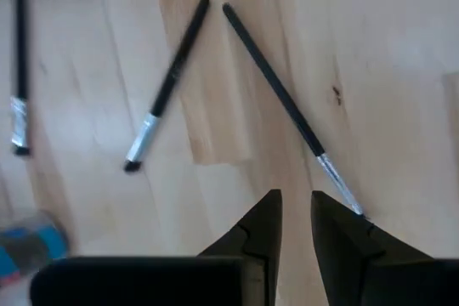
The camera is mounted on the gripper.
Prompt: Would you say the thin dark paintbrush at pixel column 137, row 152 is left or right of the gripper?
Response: left

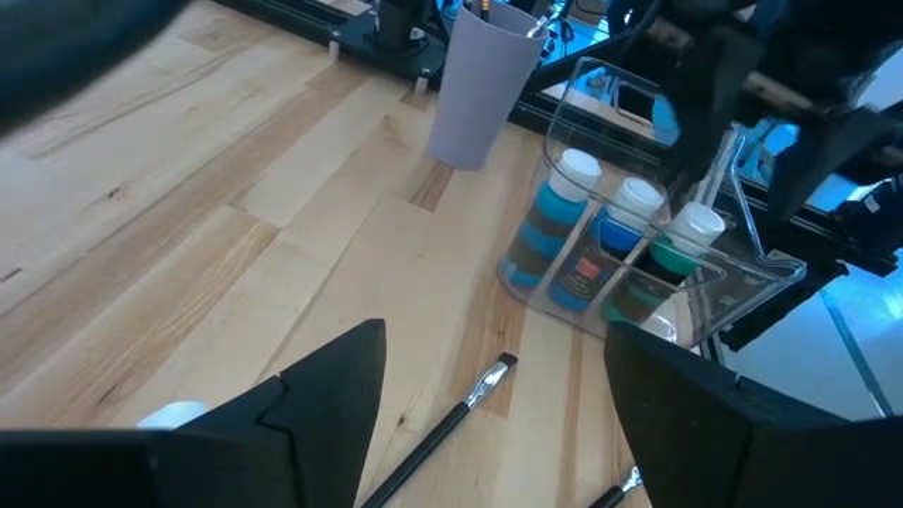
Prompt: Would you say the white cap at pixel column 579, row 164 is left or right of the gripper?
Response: right

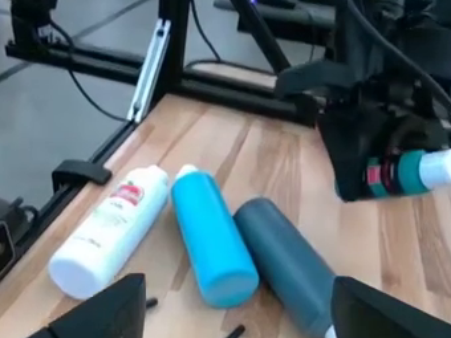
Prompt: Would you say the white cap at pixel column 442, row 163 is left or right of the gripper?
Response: right

